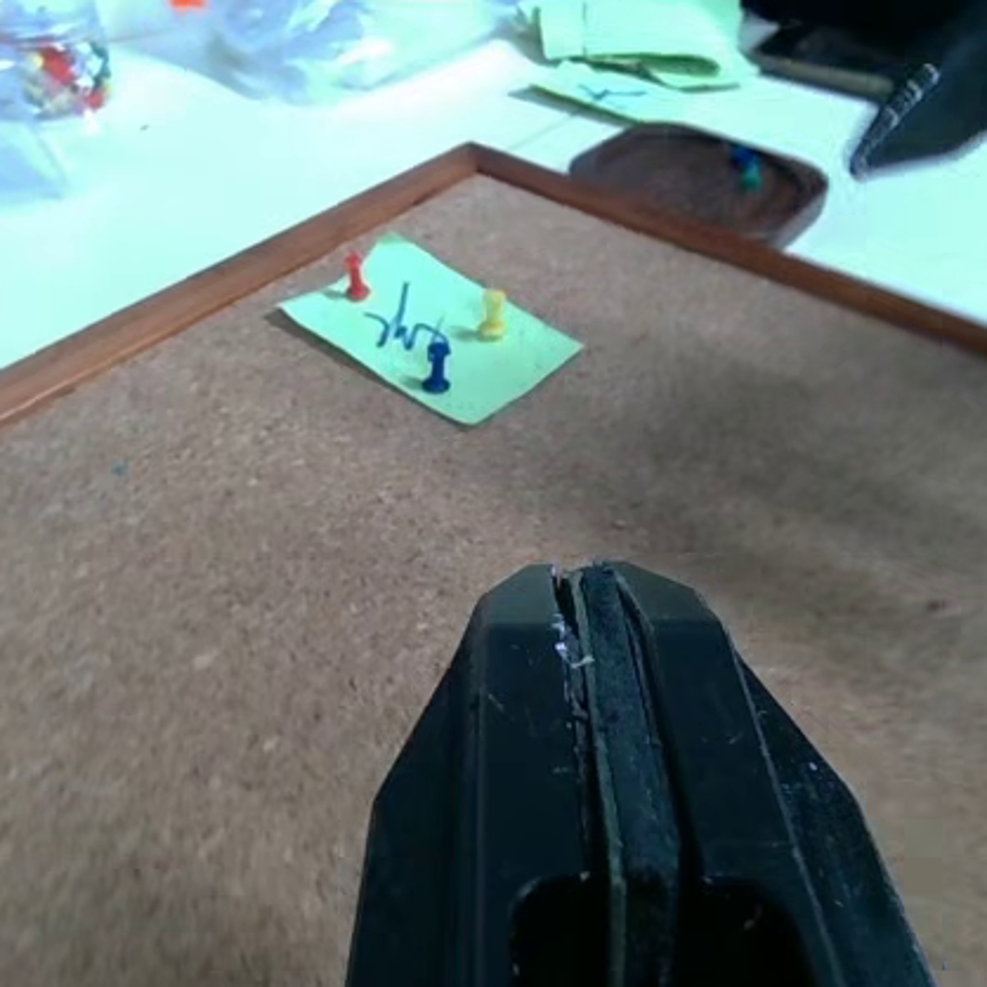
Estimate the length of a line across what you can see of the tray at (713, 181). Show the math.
Actual span ≈ 9.8 cm
Edge pixels: (591, 146), (820, 213)
Span in the image = √((820 − 591)² + (213 − 146)²) = 239 px
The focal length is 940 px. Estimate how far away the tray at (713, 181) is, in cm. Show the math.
Depth = focal length × actual span / span in the image = 940 × 9.8 / 239 = 38.5 cm
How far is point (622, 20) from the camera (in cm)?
49.5
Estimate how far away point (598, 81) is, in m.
0.48
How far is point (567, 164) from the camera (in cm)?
39.8
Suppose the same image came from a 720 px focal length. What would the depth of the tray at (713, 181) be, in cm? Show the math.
Depth = focal length × actual span / span in the image = 720 × 9.8 / 239 = 29.5 cm
